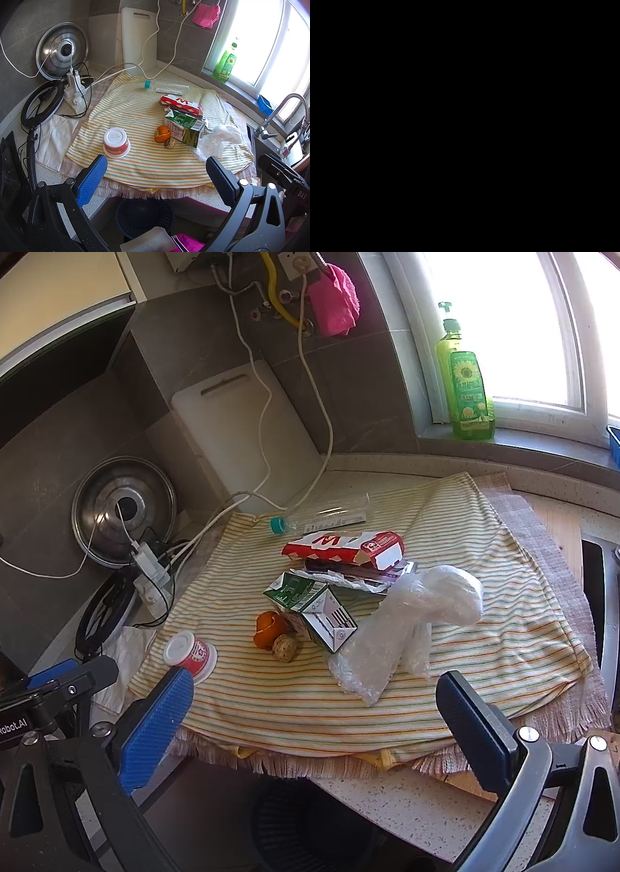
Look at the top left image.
**Question:** Measure the striped cloth at 136,108 to the teal cap at 147,84, straight line. No need to be exact.
**Answer:** 5 inches

**Question:** The spot at pixel 182,103 — depth? No need to be exact.
**Answer:** 15 inches

**Question:** Which of the teal cap at 147,84 or the spot at pixel 181,57 is the shorter distance from the camera?
**Answer:** the teal cap at 147,84

**Question:** Let me know the depth of the striped cloth at 136,108. No need to be exact.
**Answer:** 16 inches

